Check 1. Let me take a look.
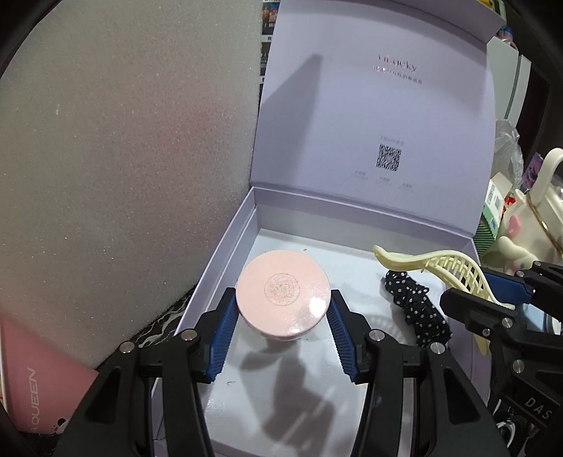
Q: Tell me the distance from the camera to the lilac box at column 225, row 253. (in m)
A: About 0.160 metres.
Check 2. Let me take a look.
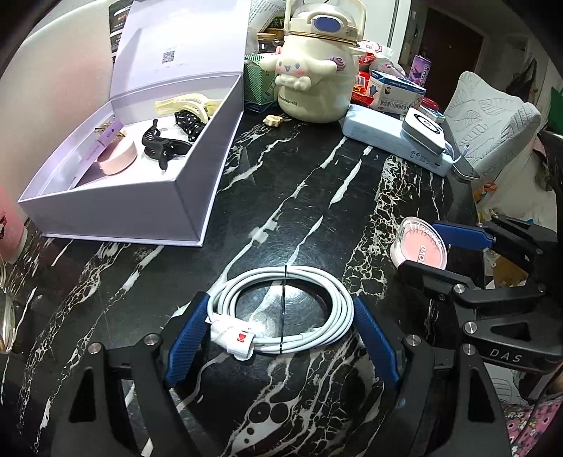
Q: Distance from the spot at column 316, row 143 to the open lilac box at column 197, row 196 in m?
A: About 0.155 metres apart.
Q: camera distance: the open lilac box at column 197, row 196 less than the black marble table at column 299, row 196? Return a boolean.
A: True
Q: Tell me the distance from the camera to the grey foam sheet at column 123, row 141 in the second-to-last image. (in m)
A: Estimated at 0.079 metres.
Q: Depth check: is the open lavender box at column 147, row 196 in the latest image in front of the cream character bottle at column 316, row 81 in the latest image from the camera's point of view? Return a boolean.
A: True
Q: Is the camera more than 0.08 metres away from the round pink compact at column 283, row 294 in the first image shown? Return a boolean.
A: True
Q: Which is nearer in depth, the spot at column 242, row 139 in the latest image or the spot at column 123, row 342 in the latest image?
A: The closer one is the spot at column 123, row 342 in the latest image.
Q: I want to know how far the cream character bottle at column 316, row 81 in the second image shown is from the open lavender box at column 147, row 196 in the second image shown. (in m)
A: approx 0.202 metres
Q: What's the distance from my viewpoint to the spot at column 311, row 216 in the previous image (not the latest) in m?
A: The depth is 0.193 metres.
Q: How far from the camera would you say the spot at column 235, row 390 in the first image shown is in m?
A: The spot at column 235, row 390 in the first image shown sits about 0.131 metres away.
